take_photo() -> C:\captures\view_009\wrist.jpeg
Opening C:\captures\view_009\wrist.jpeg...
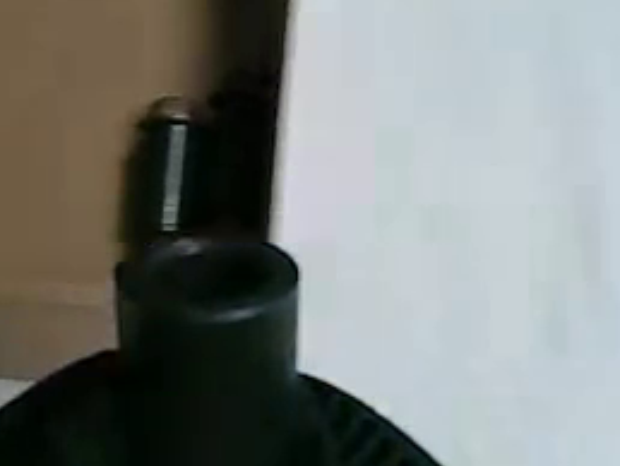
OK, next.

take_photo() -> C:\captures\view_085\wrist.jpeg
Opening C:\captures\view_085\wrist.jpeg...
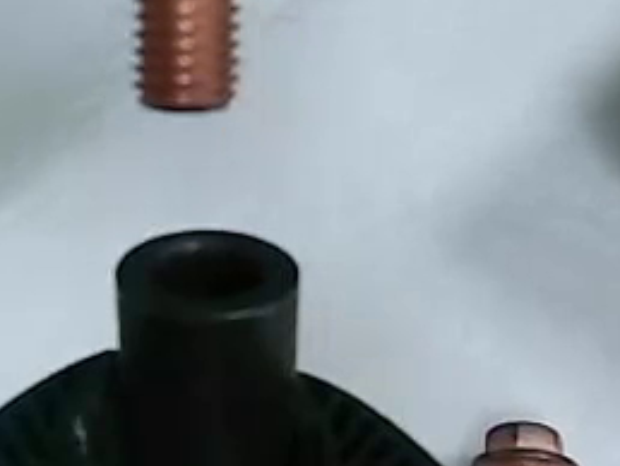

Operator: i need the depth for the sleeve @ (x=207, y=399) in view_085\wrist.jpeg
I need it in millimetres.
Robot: 121 millimeters.
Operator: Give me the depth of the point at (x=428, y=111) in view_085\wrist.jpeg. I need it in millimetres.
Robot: 293 millimeters.
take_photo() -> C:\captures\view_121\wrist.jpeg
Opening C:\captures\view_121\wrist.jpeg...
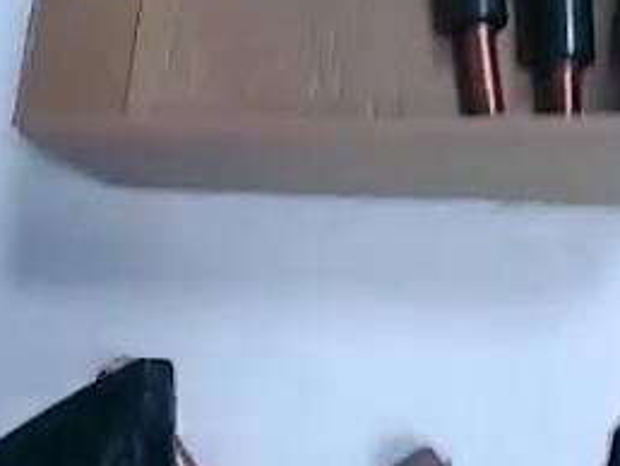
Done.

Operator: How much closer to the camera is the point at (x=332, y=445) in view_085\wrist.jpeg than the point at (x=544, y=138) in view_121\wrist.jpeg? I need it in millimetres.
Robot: 148 millimeters.
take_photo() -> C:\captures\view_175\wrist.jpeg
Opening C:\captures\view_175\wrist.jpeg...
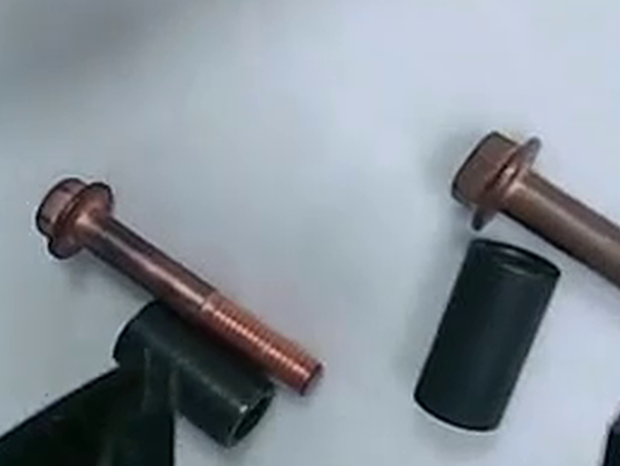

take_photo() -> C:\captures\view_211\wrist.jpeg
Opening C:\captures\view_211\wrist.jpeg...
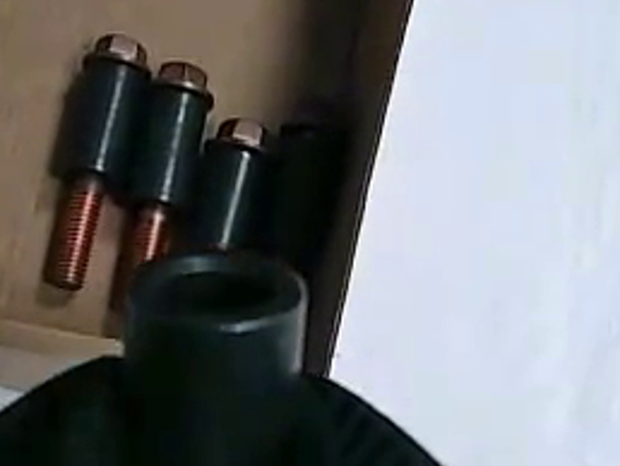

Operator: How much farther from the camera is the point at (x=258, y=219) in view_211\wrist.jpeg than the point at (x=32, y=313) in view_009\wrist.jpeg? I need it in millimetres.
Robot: 46 millimeters.
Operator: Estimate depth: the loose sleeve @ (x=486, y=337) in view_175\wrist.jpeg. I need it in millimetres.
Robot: 201 millimeters.
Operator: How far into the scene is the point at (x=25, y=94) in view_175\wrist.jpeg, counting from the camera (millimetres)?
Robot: 256 millimeters.
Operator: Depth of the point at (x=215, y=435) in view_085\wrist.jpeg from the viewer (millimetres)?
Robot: 123 millimeters.
